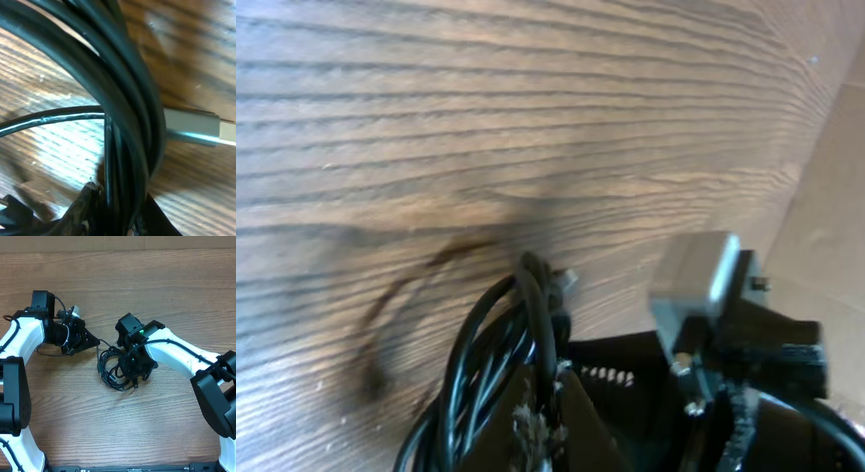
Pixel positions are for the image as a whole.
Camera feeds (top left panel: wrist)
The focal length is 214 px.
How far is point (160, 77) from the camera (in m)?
0.075
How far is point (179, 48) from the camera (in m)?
0.070
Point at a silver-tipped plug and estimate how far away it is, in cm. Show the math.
Position in the image: (202, 128)
Endpoints: (198, 143), (203, 111)
Apparent size = √((203 - 198)² + (143 - 111)²) = 32 px
True size ≈ 1.2 cm
Distance = focal length · true size / apparent size = 214 · 1.2 / 32 = 8.0 cm
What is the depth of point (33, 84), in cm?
8.7
